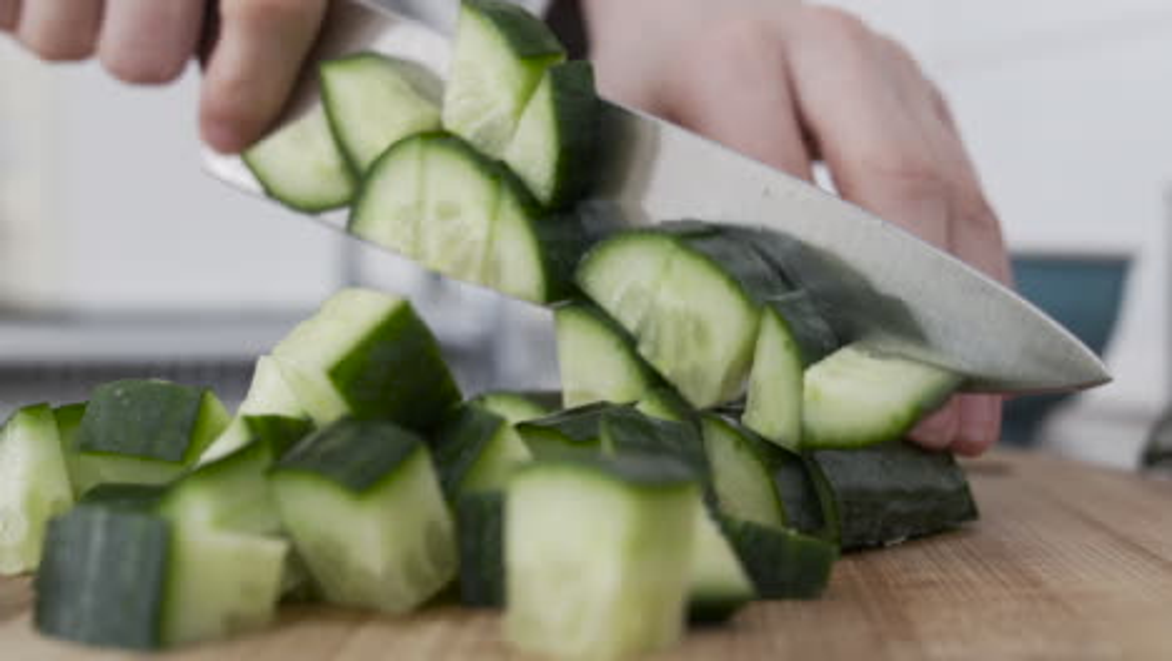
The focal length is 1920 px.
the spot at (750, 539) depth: 31 centimeters
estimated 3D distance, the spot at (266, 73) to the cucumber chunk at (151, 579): 15 centimeters
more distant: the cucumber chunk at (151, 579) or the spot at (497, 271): the spot at (497, 271)
